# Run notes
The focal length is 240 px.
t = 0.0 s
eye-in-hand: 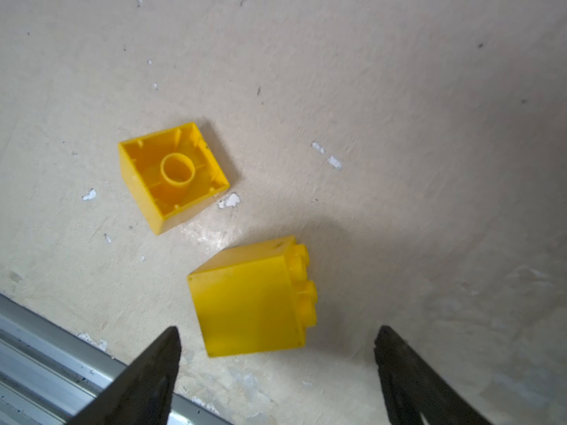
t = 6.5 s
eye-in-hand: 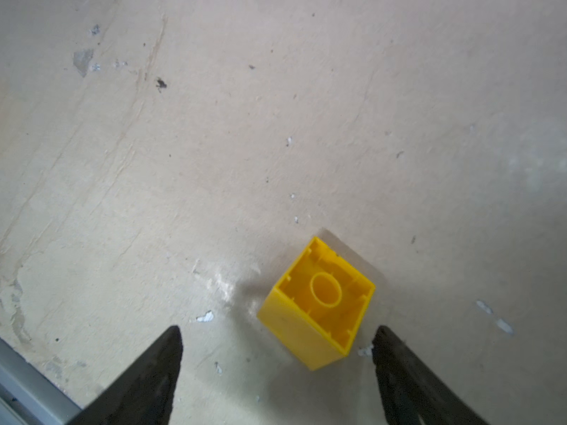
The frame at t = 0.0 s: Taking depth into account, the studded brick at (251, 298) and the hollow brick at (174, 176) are 2.2 inches apart.
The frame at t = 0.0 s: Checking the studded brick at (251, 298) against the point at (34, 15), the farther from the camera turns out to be the point at (34, 15).
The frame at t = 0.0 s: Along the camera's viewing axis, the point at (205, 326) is 3.5 inches out.
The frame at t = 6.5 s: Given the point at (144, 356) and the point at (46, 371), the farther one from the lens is the point at (46, 371).
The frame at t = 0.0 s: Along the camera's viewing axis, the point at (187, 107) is 4.4 inches out.
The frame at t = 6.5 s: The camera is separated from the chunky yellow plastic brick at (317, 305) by 3.4 inches.
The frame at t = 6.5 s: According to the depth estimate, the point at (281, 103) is 4.7 inches from the camera.
